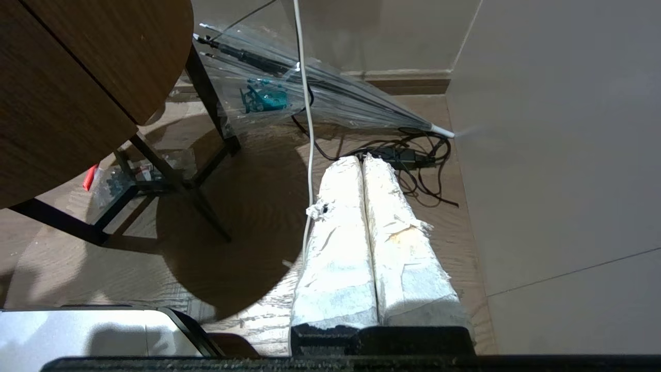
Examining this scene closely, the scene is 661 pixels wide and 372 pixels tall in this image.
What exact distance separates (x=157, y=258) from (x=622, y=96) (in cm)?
79.2

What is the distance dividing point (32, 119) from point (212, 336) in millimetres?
513

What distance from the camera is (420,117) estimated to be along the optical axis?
779 millimetres

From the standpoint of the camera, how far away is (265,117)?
0.708 m

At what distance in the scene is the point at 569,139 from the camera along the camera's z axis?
0.402 metres

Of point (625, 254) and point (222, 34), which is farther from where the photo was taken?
point (222, 34)

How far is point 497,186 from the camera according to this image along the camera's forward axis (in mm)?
588

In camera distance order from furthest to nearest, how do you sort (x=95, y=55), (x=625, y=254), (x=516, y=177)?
(x=516, y=177), (x=625, y=254), (x=95, y=55)

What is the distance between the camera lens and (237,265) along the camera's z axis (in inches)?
27.13

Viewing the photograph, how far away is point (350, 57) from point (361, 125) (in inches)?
6.04

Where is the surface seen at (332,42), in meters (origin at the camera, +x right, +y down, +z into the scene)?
(0.002, -0.314, 0.710)

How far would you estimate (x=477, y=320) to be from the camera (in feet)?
2.110

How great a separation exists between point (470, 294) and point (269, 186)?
1.580 feet

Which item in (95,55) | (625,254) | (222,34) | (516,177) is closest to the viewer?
(95,55)

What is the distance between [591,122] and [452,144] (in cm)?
40.9

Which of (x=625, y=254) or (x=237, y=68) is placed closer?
(x=625, y=254)

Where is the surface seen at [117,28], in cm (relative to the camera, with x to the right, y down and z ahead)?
(-17.1, -12.9, 26.3)

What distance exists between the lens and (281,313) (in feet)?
2.125

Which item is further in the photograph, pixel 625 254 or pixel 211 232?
pixel 211 232

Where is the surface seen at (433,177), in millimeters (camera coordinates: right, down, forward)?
(229, -25, 746)

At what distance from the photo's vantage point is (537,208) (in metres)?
0.469

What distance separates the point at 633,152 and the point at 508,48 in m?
0.291

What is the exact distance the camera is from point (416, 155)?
2.508 feet
